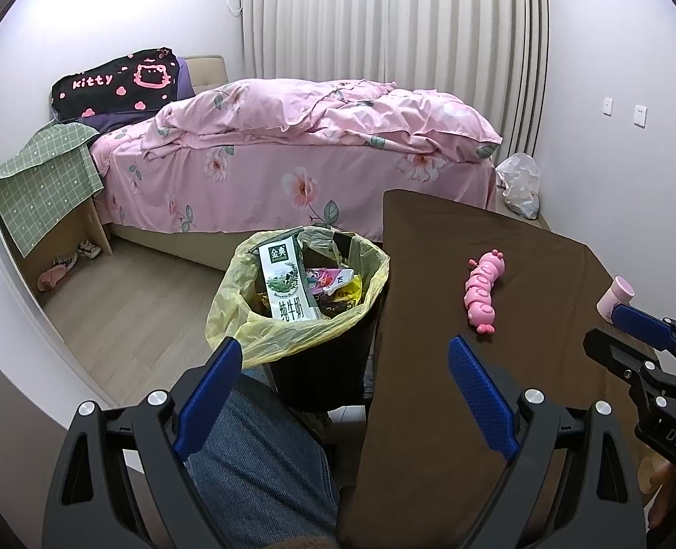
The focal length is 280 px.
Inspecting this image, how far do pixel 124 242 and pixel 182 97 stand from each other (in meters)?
1.108

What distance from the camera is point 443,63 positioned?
64.89 inches

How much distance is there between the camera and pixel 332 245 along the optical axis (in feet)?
1.493

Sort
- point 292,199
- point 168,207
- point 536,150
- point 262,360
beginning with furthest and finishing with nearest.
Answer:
1. point 536,150
2. point 168,207
3. point 292,199
4. point 262,360

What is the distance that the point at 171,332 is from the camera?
0.892 metres

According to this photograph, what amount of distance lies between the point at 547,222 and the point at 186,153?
204.0 centimetres

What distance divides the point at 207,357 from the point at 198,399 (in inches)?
34.89

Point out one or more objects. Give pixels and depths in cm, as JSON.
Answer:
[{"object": "brown table", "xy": [444, 416], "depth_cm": 20.3}, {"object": "crumpled plastic bag", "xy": [521, 185], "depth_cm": 152.4}, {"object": "yellow liner", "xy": [237, 313], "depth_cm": 31.4}, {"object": "pink floral quilt", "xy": [300, 129], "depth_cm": 60.9}, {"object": "green-and-white milk carton", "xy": [284, 281], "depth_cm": 37.6}, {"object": "pink caterpillar toy", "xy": [483, 294], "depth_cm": 28.8}]

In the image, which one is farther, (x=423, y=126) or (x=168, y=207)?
(x=168, y=207)

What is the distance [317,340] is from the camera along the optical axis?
0.924 ft

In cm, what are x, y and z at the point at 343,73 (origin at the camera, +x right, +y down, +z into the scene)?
(3.8, -172.6, 196.5)

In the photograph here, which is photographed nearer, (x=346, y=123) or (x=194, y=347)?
(x=346, y=123)

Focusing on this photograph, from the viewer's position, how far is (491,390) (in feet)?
0.241

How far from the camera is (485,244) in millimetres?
429

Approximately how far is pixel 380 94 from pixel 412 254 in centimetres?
109.6

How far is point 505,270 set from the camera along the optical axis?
377 mm

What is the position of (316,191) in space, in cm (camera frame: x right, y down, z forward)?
(-5.8, -21.9, 71.5)

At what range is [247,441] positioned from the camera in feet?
0.749
